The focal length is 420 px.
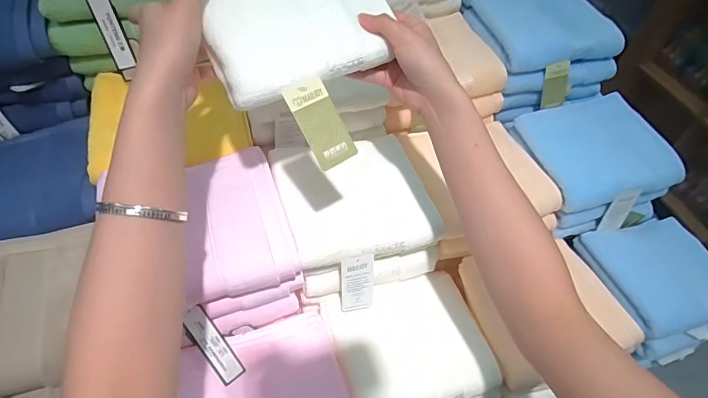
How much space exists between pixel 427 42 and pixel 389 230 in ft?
0.69

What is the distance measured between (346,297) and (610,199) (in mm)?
381

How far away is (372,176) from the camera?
0.53 meters

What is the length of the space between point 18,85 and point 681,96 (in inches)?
84.01

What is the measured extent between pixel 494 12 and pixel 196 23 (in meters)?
0.51

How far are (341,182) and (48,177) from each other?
1.233 feet

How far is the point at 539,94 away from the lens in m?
0.64

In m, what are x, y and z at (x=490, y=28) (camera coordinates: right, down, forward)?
(0.209, -0.263, 0.641)

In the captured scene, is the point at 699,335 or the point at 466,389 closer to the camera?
the point at 466,389

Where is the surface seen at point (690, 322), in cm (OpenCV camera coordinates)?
(43.0, 15.8, 53.3)

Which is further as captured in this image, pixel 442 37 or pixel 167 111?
pixel 442 37

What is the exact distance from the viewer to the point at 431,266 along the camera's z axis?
0.55 metres

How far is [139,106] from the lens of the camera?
0.29 meters

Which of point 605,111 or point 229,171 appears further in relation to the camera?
point 605,111

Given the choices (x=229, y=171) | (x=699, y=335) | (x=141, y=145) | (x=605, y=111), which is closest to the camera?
(x=141, y=145)

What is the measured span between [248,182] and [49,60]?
318 mm

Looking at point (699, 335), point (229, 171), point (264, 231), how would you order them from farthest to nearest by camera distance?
point (699, 335) → point (229, 171) → point (264, 231)

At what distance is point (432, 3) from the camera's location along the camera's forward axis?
2.157 feet

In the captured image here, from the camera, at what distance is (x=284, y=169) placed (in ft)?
1.70

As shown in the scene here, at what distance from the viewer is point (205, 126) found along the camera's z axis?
53.7 centimetres

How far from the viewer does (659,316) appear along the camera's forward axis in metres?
0.53

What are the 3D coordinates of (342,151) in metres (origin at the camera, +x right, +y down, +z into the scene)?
(-0.010, -0.043, 0.372)

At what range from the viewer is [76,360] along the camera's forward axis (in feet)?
0.81
